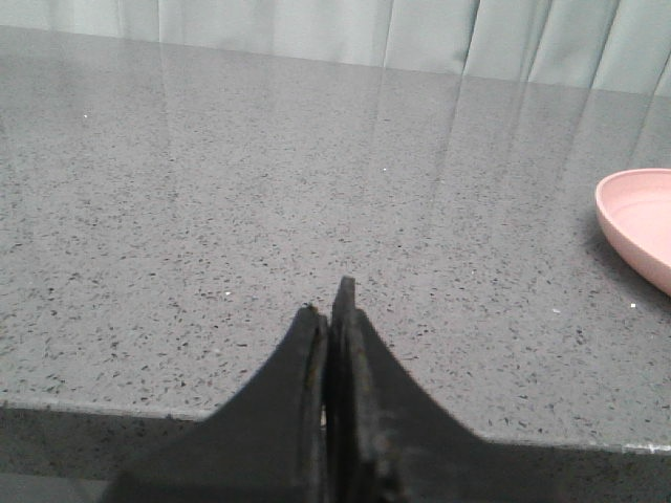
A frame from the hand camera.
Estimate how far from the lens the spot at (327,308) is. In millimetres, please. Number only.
237
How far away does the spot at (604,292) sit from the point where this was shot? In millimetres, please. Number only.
271
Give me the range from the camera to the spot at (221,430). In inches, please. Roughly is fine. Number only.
3
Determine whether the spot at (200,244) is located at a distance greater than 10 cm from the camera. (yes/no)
Yes
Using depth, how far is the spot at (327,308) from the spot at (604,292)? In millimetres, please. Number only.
148
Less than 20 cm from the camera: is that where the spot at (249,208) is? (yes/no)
No
